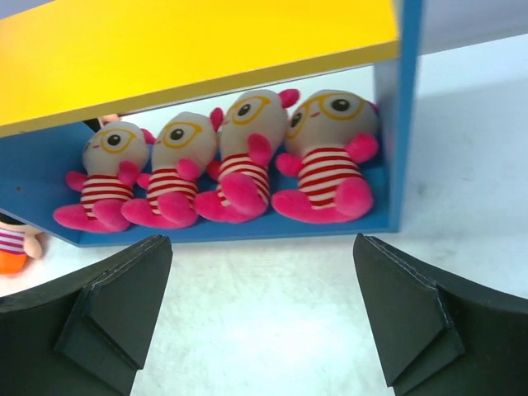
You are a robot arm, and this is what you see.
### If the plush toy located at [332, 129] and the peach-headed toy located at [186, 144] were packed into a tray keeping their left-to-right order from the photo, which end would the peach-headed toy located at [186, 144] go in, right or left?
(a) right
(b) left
(b) left

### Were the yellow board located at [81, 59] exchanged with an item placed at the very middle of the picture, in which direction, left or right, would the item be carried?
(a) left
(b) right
(a) left

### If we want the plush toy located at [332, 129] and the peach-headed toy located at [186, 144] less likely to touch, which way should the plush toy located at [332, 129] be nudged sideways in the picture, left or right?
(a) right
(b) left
(a) right

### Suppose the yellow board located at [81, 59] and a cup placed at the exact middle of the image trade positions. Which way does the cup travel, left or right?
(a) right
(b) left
(b) left

